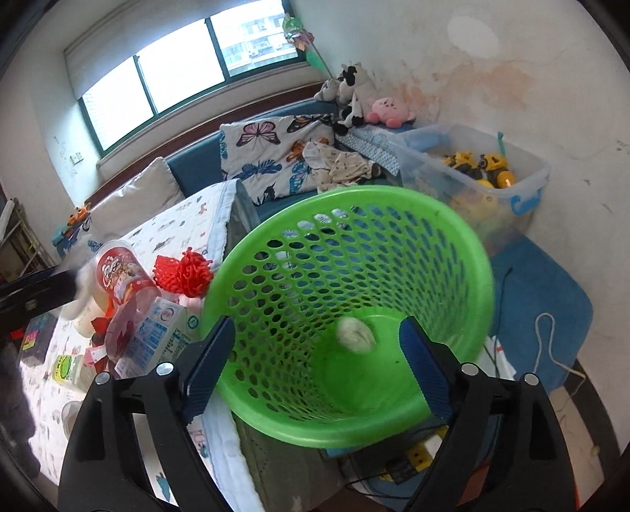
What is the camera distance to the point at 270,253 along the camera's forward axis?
1.001 feet

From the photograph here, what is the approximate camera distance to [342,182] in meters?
0.97

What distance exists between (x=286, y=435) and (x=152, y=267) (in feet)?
1.26

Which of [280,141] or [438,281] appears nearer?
[438,281]

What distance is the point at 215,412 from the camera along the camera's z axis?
0.17 meters

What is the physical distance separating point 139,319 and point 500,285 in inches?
27.84

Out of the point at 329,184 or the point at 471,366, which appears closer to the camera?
the point at 471,366

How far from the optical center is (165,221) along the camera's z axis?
511 mm

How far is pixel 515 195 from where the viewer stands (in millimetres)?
363

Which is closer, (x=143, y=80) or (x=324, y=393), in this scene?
(x=324, y=393)

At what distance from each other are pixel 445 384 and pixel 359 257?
0.28 meters

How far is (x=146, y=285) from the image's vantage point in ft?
0.82

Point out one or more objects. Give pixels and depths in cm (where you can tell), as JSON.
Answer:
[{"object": "crumpled paper ball", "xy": [355, 334], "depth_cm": 38.7}, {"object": "milk carton", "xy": [157, 331], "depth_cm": 19.6}, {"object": "green mesh basket", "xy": [393, 201]}, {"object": "clear toy bin", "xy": [472, 173]}, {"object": "yellow-green bottle", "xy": [65, 366]}, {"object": "patterned tablecloth", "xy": [189, 219], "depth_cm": 46.5}]

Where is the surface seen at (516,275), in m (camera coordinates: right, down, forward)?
(0.519, 0.056, 0.474)

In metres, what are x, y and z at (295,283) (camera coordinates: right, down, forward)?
(-0.031, 0.042, 0.343)

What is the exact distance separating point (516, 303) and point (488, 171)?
357 millimetres

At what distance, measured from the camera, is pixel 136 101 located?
52.50 inches

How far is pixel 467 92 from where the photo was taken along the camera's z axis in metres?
0.55
